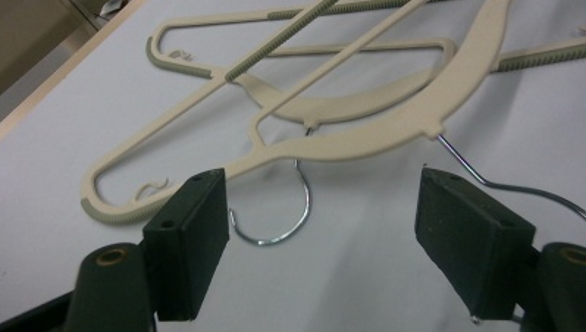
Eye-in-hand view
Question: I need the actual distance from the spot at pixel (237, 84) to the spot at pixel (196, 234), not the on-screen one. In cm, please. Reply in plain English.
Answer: It comes to 19 centimeters.

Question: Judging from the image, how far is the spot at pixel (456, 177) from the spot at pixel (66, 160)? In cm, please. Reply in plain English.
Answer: Just about 30 centimeters.

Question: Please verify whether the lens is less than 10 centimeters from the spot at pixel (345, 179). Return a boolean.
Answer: False

